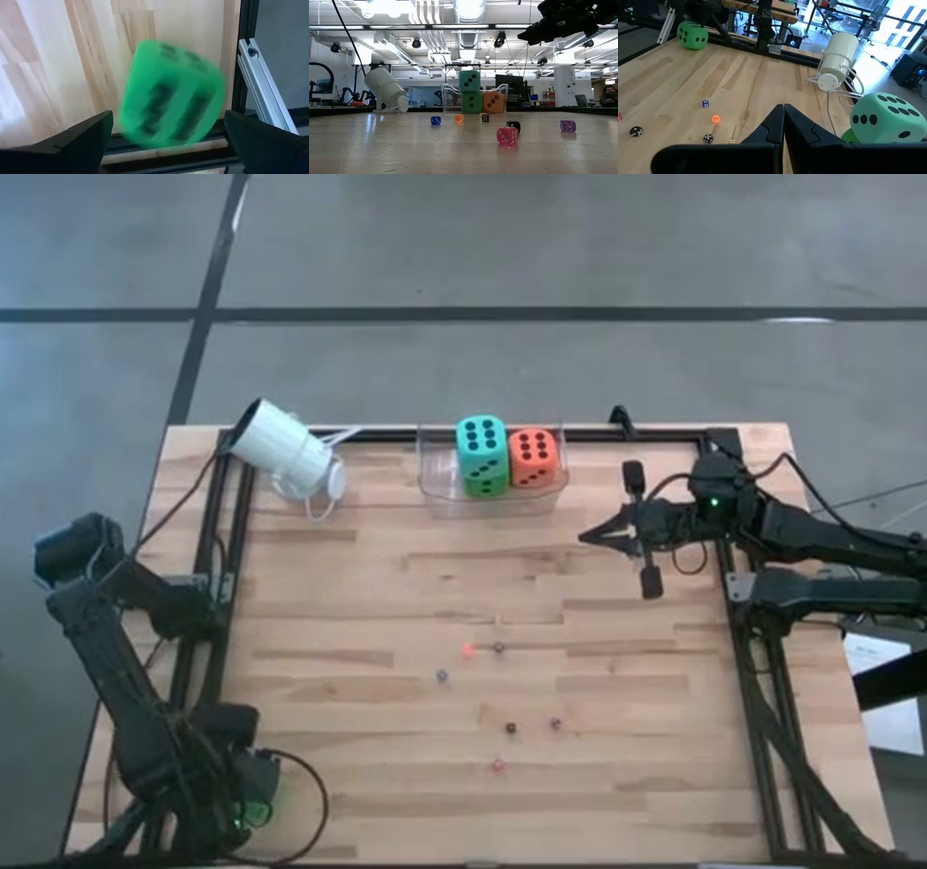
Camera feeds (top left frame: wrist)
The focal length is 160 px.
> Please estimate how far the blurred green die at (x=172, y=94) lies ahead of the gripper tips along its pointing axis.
~1.4cm
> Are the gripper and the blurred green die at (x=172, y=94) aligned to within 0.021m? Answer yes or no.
yes
